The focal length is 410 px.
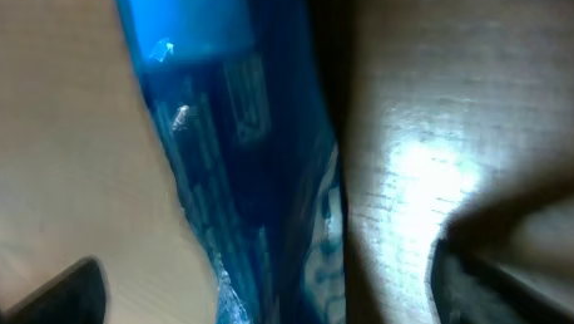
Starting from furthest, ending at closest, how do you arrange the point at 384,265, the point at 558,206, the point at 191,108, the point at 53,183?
the point at 53,183 → the point at 384,265 → the point at 558,206 → the point at 191,108

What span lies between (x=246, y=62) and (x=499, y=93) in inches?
1.97

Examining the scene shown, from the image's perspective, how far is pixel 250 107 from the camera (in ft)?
0.211

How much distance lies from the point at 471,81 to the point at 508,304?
40 millimetres

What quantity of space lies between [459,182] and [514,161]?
1.2cm

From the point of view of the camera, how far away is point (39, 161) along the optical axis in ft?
0.666

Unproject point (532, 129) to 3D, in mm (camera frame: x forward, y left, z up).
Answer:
(80, -46, 6)

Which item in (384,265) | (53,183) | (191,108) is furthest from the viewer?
(53,183)

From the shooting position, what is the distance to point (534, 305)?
0.226ft

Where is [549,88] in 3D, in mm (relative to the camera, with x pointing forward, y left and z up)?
(75, -47, 13)

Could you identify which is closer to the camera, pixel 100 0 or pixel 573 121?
pixel 573 121

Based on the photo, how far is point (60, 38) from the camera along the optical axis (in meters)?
0.143

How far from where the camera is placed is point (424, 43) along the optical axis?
8.2 cm

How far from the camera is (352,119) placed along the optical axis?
0.322 ft

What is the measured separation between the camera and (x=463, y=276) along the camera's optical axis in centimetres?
8.2

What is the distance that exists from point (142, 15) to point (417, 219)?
78 millimetres

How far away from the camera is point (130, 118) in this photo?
143 mm

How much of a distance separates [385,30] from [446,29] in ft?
0.039

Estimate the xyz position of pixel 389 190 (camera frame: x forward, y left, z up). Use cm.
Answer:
(10.3, -2.5, -0.7)

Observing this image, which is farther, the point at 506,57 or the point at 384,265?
the point at 384,265

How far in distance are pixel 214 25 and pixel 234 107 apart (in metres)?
0.013

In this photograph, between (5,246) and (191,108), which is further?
(5,246)

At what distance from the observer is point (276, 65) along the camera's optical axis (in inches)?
2.62
